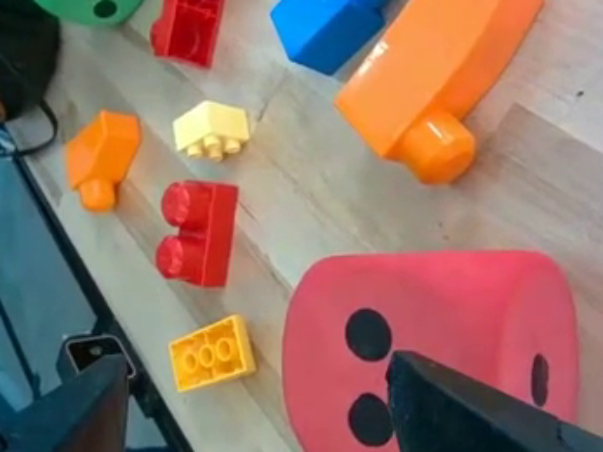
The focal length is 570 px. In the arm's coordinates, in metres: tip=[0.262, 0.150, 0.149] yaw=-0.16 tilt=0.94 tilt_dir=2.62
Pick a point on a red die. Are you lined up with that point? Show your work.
Red die: pixel (456, 319)
Where the gripper would land, going straight down: (493, 342)
Gap right in the picture ~ -0.007 m
Gap up in the picture ~ 0.007 m
Picture right, in the arm's axes = (cos(yaw), sin(yaw)) = (cos(-0.16), sin(-0.16)) = (0.987, -0.159)
Picture up, in the arm's axes = (-sin(yaw), cos(yaw)) = (0.159, 0.987)
Move = gap right * picture right + gap up * picture up = -0.007 * (0.987, -0.159) + 0.007 * (0.159, 0.987) = (-0.006, 0.008) m
New position = tip + move = (0.262, 0.150) + (-0.006, 0.008) = (0.256, 0.158) m
Distance to move = sqrt((-0.006)**2 + 0.008**2) = 0.010 m
Lined up (within 0.02 m)? 0.010 < 0.02, so yes
